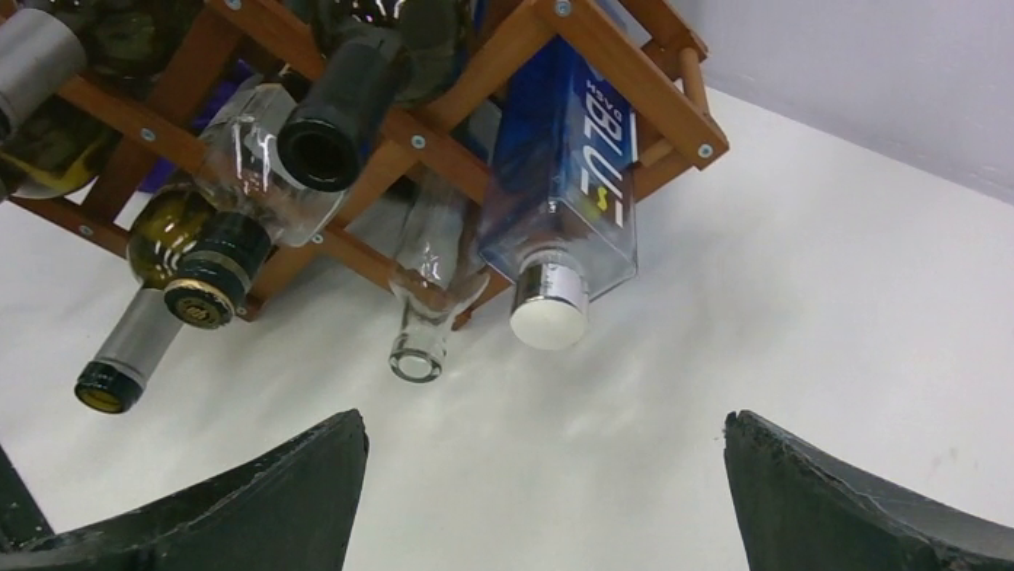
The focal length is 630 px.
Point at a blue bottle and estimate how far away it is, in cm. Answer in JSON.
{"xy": [559, 241], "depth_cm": 27.9}
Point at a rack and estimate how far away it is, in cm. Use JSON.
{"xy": [250, 29], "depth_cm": 29.7}
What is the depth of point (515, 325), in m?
0.274
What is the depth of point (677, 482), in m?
0.378
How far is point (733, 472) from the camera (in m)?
0.144
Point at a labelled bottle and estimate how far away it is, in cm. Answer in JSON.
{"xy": [45, 163], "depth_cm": 35.0}
